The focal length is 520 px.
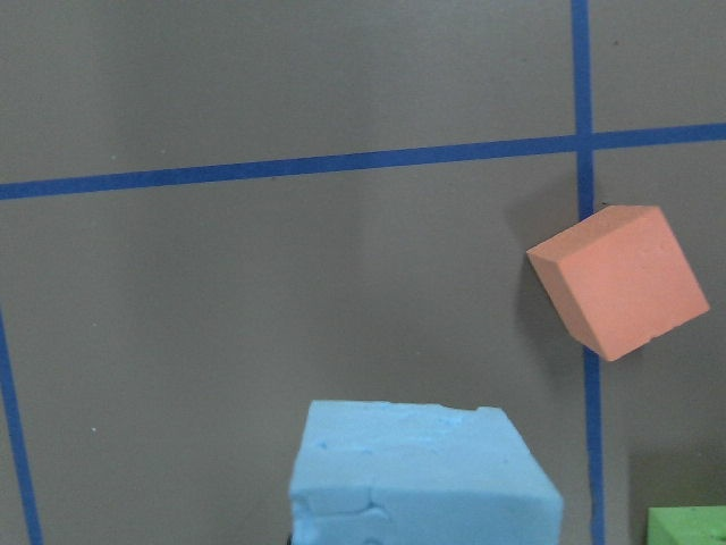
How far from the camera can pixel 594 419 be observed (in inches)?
13.54

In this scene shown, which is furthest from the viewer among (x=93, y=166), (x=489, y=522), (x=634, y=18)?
(x=93, y=166)

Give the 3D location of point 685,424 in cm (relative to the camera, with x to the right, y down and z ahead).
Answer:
(21.1, 10.0, 34.2)

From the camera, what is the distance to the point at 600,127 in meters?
0.319

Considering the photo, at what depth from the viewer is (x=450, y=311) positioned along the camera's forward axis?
33.8cm

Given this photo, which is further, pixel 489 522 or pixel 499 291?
pixel 499 291

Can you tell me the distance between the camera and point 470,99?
31.9cm

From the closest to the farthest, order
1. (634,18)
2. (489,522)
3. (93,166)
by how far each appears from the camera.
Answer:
(489,522)
(634,18)
(93,166)

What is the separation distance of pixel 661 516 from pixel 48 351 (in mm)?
423

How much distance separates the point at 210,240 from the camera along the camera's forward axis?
0.337m

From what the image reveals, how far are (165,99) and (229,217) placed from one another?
3.25 inches

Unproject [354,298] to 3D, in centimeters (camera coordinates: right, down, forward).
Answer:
(-0.6, 1.8, 33.9)

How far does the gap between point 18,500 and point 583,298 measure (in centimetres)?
40.1

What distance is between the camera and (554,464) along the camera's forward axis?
1.144 feet

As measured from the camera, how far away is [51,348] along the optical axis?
35.1 cm

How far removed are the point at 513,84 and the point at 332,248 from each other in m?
0.149

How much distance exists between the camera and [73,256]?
342mm

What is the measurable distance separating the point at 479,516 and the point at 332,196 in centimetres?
25.1

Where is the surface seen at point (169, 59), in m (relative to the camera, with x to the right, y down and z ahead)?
(-0.120, -0.130, 0.323)

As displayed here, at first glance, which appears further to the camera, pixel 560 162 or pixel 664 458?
pixel 664 458

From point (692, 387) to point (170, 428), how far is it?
34.6 cm

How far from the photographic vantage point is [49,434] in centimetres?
36.0

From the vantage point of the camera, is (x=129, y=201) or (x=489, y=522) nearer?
(x=489, y=522)
